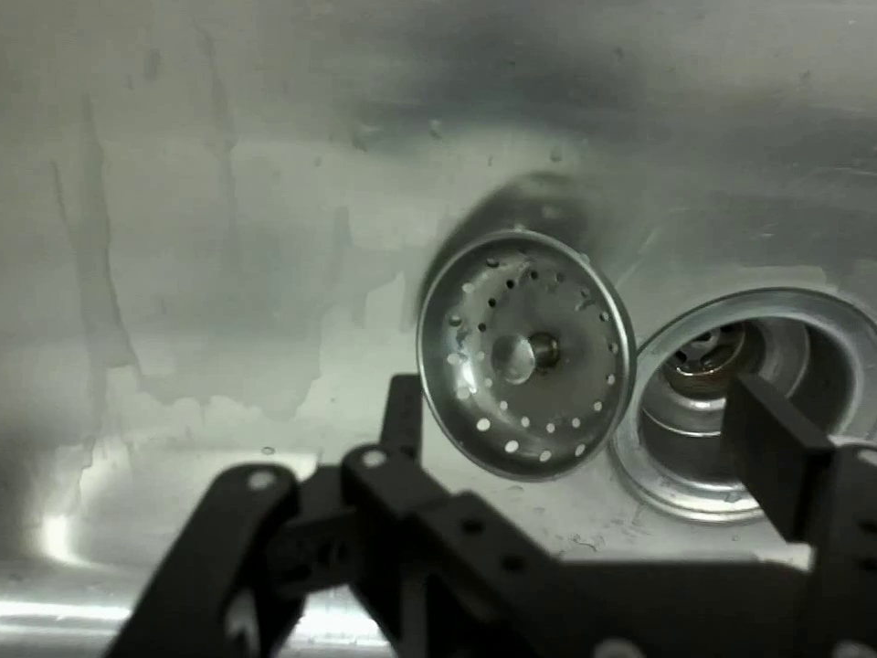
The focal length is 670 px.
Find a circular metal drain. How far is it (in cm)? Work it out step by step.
Position in the image: (525, 334)
Endpoints: (444, 266), (602, 442)
Apparent size = √((602 - 444)² + (442 - 266)²) = 237 px
True size ≈ 8.0 cm
Depth = focal length × true size / apparent size = 670 × 8.0 / 237 = 22.6 cm
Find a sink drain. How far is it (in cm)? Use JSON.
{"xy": [793, 336], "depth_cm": 27.6}
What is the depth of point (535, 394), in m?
0.235
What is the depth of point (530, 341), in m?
0.233
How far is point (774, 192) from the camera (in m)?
0.226
